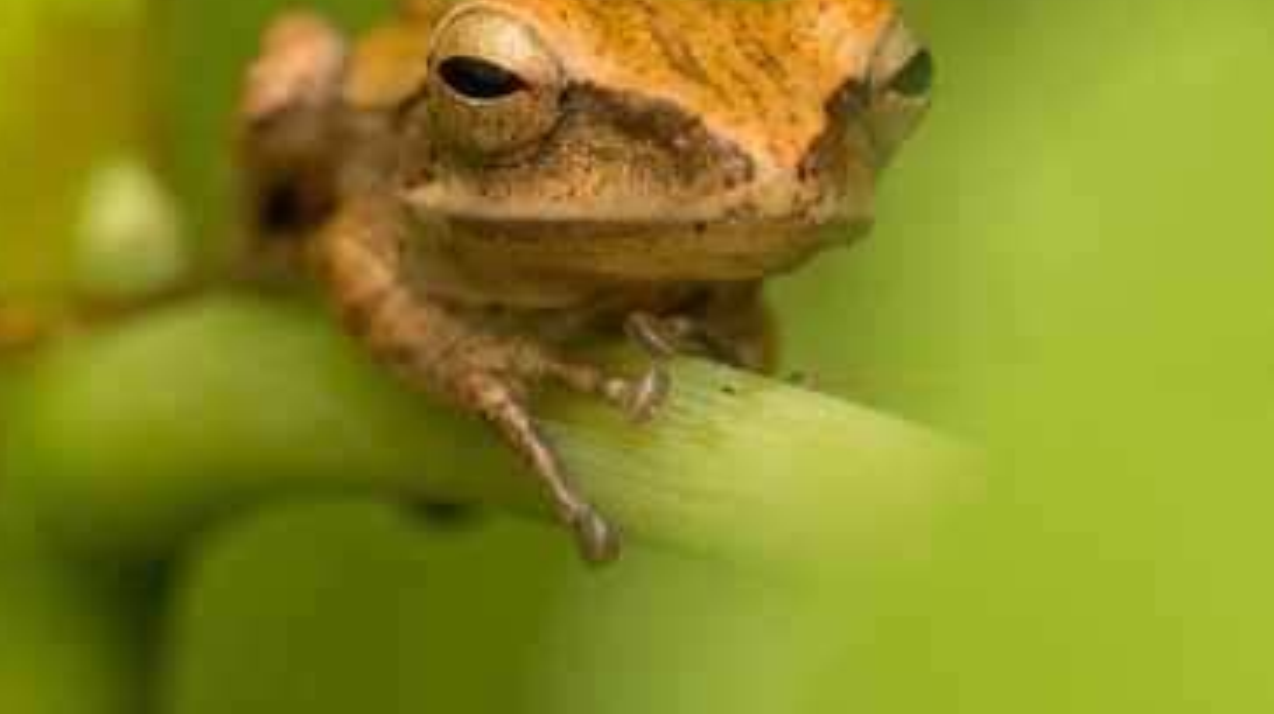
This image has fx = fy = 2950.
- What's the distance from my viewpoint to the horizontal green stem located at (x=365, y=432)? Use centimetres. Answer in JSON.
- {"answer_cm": 8.7}
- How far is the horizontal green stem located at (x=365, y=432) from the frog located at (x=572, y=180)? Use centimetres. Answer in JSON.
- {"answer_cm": 1.1}
